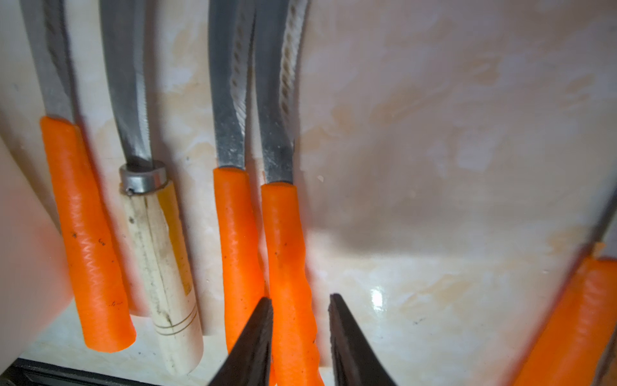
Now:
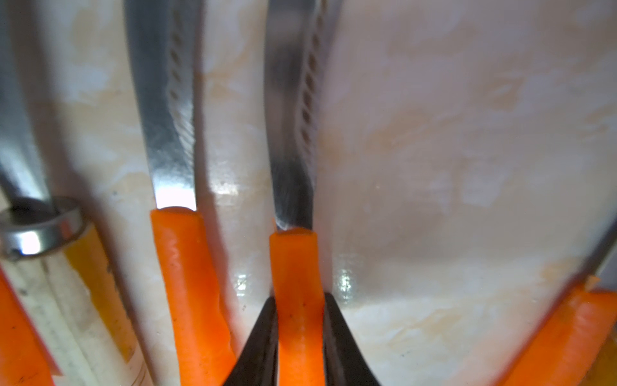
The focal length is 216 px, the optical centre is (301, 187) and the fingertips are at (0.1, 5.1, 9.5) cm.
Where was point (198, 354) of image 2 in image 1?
[241, 290]
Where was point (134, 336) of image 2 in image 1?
[191, 279]
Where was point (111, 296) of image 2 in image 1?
[180, 237]
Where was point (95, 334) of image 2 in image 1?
[169, 263]
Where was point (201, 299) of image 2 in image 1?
[245, 241]
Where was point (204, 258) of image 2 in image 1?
[248, 207]
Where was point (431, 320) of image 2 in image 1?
[440, 286]
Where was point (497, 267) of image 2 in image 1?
[500, 234]
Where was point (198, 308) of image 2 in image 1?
[242, 248]
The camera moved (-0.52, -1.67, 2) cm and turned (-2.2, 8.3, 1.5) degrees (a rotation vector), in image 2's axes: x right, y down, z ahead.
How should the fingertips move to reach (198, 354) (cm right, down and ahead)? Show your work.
In image 1: (241, 290)
Lens distortion: small
With the camera's turn undone = (241, 290) rotated by (2.2, -8.3, -1.5) degrees = (210, 287)
Disparity in y = 287 - 354 = -67 px
Pixels from centre = 287 - 187 = 100 px
Depth = (focal length * move down - pixels from centre * move ahead) / disparity = (216 * (-1.67) - 100 * 2) / (-67) = (-360.72 - 200) / (-67) = -560.72 / (-67) = 8.4 cm
Right of the camera ≈ -4.0 cm
Down from the camera ≈ 6.1 cm
From the fingertips = (right, down, depth) - fingertips = (-4.0, 6.1, 8.4) - (0.1, 5.1, 9.5) = (-4.1, 1.0, -1.1) cm
Between the fingers? maybe
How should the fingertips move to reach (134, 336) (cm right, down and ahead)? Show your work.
In image 1: (191, 279)
Lens distortion: small
With the camera's turn undone = (191, 279) rotated by (2.2, -8.3, -1.5) degrees = (153, 281)
Disparity in y = 281 - 336 = -55 px
Pixels from centre = 281 - 187 = 94 px
Depth = (focal length * move down - pixels from centre * move ahead) / disparity = (216 * (-1.67) - 94 * 2) / (-55) = (-360.72 - 188) / (-55) = -548.72 / (-55) = 10.0 cm
Right of the camera ≈ -7.7 cm
Down from the camera ≈ 6.5 cm
From the fingertips = (right, down, depth) - fingertips = (-7.7, 6.5, 10.0) - (0.1, 5.1, 9.5) = (-7.8, 1.4, 0.5) cm
Between the fingers? no
